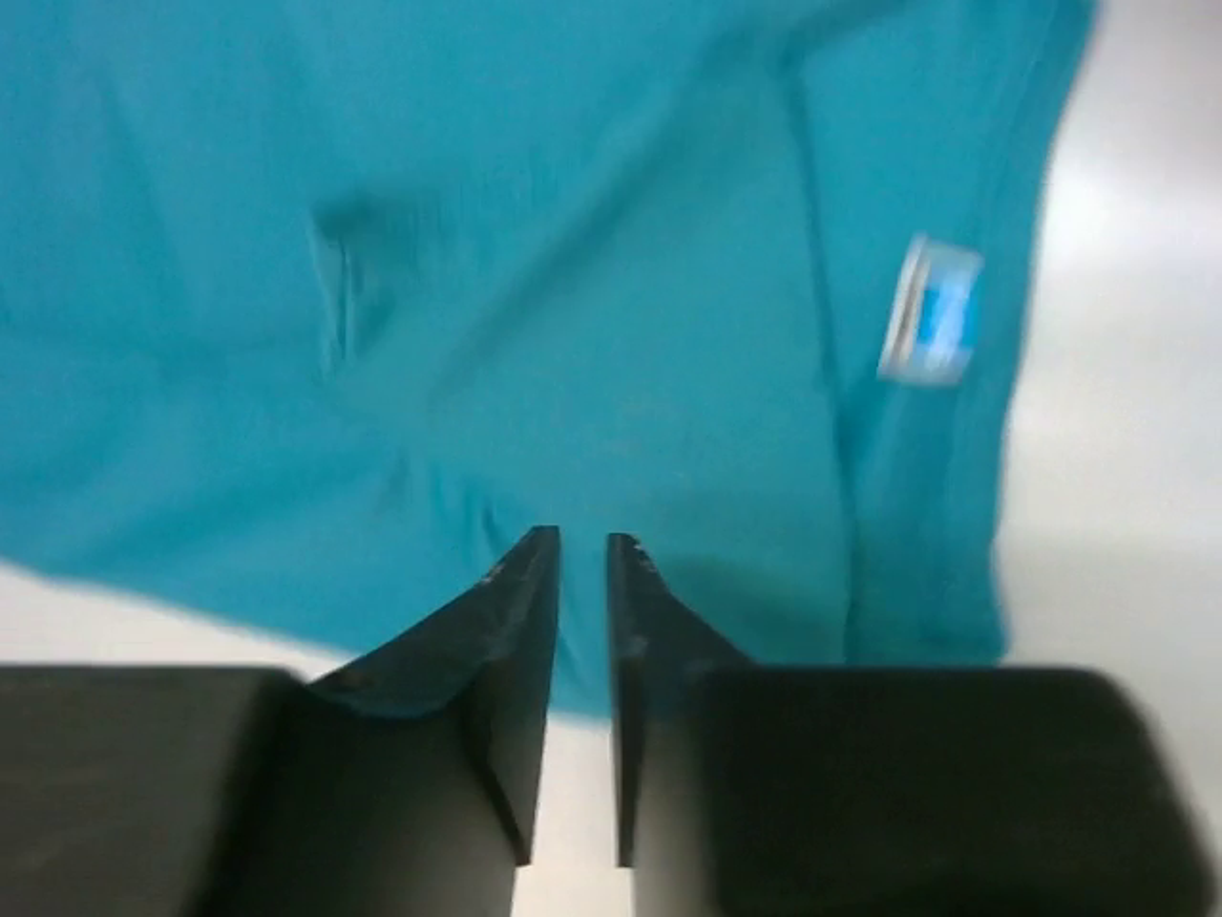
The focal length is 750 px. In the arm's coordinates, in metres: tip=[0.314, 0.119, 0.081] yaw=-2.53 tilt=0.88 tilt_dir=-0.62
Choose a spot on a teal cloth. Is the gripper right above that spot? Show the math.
Teal cloth: pixel (379, 285)
Going straight down, the gripper lands at: (679, 512)
Gap right in the picture ~ -0.099 m
Gap up in the picture ~ 0.067 m
Picture right, in the arm's axes = (cos(yaw), sin(yaw)) = (cos(-2.53), sin(-2.53)) = (-0.819, -0.574)
Picture up, in the arm's axes = (-sin(yaw), cos(yaw)) = (0.574, -0.819)
Move = gap right * picture right + gap up * picture up = -0.099 * (-0.819, -0.574) + 0.067 * (0.574, -0.819) = (0.120, 0.002) m
Target = tip + move = (0.314, 0.119) + (0.120, 0.002) = (0.434, 0.121) m
Length of the move = sqrt(0.120**2 + 0.002**2) = 0.120 m
Lined up (within 0.02 m)? 0.120 >= 0.02, so no
